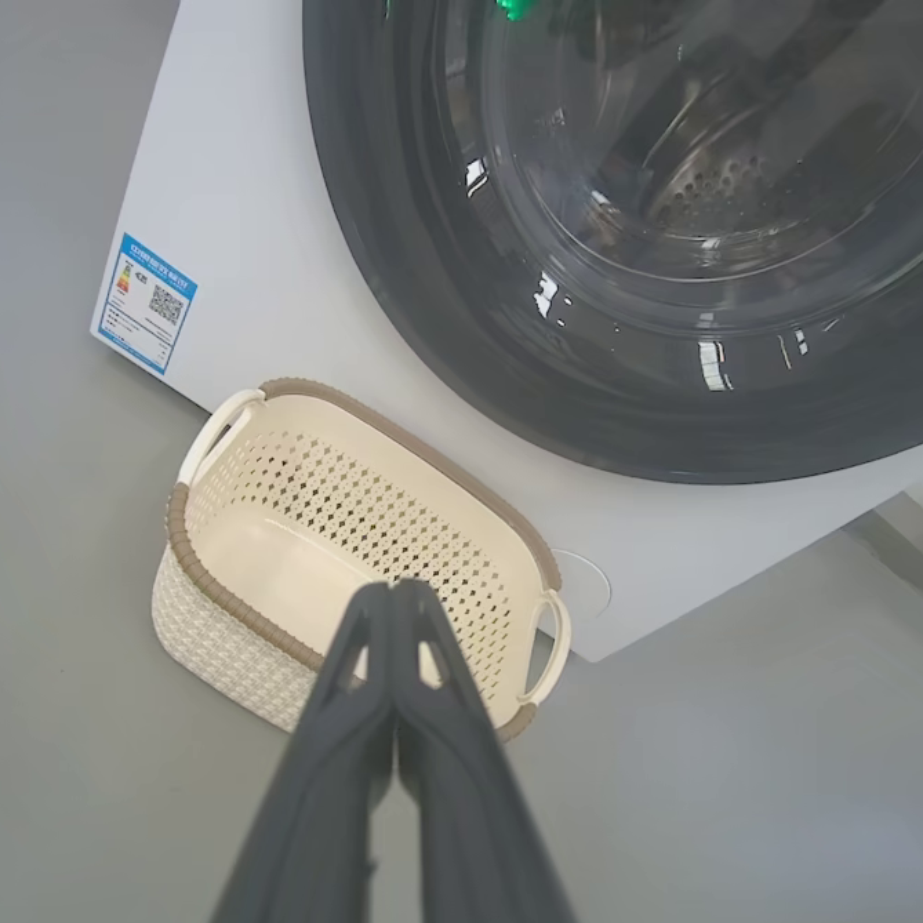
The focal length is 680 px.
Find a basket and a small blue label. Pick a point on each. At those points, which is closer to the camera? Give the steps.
Basket: pixel (318, 508), depth ≈ 56.8 cm
Small blue label: pixel (152, 291), depth ≈ 51.0 cm
Depths: 51.0 < 56.8
Closer to the camera: small blue label
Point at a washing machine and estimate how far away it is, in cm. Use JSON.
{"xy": [704, 246], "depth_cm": 40.8}
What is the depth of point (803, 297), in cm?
40.2
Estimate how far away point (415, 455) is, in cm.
52.7
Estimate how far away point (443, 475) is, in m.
0.532
